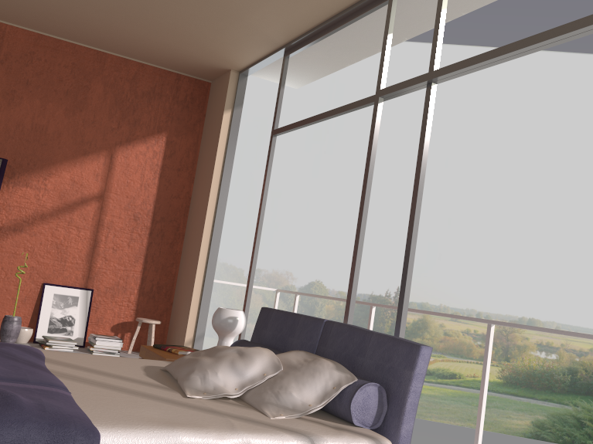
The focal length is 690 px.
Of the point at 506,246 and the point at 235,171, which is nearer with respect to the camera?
the point at 506,246

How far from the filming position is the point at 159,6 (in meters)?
5.46

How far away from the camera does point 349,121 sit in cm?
2403

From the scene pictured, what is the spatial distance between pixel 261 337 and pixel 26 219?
333cm

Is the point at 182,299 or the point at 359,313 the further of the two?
the point at 359,313

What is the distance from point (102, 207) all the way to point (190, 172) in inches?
38.1

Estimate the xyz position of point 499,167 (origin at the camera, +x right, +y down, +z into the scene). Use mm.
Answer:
(6769, -1834, 22674)

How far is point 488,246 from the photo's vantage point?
73.5 ft

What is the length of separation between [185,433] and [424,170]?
2.14 m

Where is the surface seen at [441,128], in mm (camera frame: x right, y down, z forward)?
(4955, -3205, 23280)

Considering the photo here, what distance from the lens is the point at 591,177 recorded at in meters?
22.0

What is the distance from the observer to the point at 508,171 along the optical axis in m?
22.6

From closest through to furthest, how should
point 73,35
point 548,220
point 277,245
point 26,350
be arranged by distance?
1. point 26,350
2. point 73,35
3. point 548,220
4. point 277,245

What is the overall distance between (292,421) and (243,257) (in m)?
21.6

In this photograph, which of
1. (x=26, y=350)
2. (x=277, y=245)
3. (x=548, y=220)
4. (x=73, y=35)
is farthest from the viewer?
(x=277, y=245)

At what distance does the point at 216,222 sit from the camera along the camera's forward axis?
262 inches

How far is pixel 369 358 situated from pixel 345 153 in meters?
21.0

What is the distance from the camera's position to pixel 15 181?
644 cm

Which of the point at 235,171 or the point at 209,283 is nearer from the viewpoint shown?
the point at 209,283

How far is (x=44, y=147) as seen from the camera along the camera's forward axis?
21.5 ft

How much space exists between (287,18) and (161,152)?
92.8 inches

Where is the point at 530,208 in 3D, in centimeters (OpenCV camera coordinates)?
(769, -46, 2227)

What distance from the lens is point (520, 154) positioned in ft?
74.0
